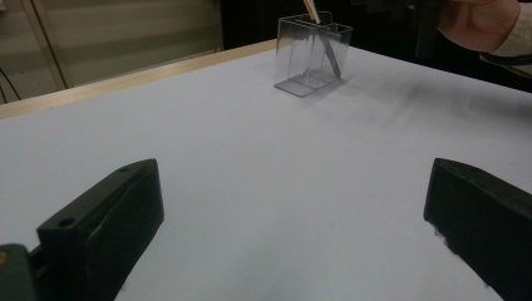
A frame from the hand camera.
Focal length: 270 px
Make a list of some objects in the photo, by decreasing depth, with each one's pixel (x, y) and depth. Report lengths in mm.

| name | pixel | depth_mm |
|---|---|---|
| pen | [329, 52] | 410 |
| clear plastic pen holder | [310, 55] | 375 |

